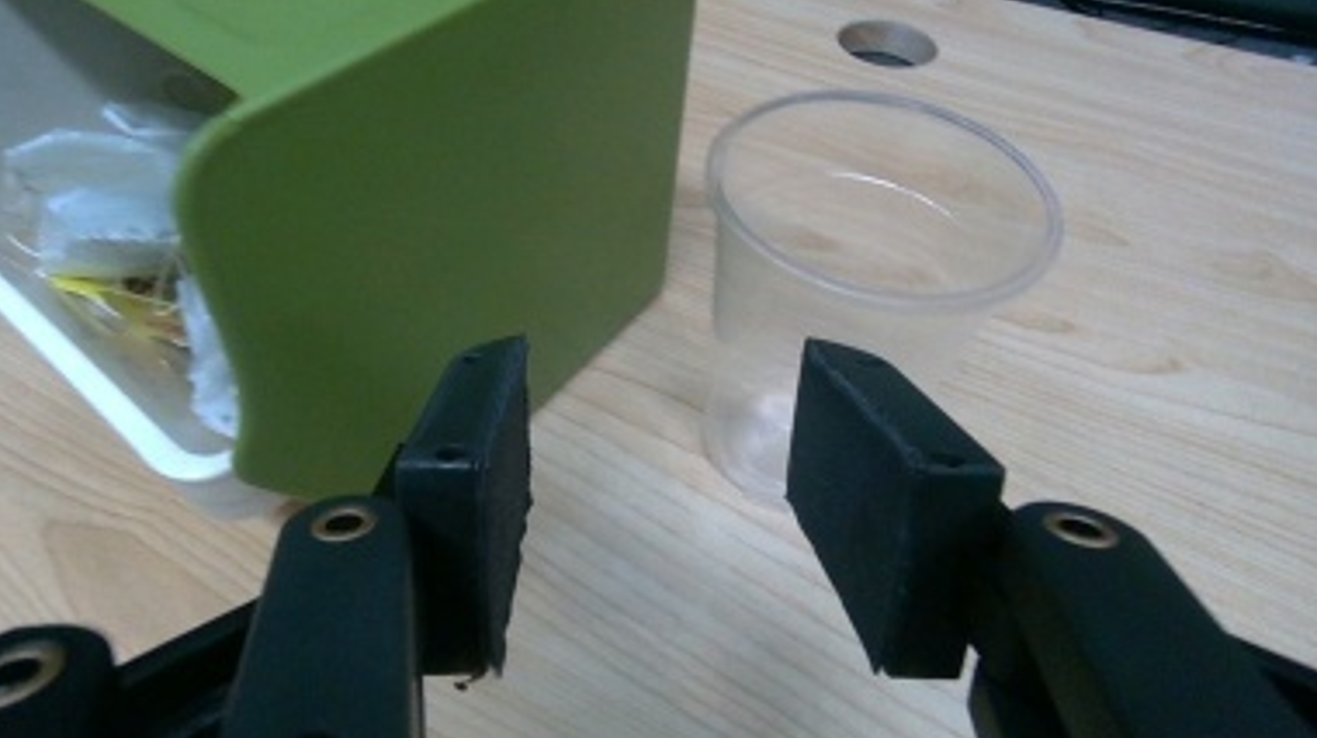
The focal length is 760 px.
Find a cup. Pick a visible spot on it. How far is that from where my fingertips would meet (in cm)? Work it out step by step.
Where the fingertips would meet: at (647, 410), depth ≈ 11.2 cm
Cup: at (888, 213), depth ≈ 18.9 cm
Forward = object depth - fingertip depth = 18.9 - 11.2 = 7.7 cm
Right of the fingertips ≈ 6.7 cm
Down from the fingertips ≈ -4.5 cm
Straight-line distance = √(forward² + right² + down²) = √(7.7² + 6.7² + (-4.5)²) = 11.2 cm
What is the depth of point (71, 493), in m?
0.211
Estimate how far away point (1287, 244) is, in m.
0.284
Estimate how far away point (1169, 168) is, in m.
0.314
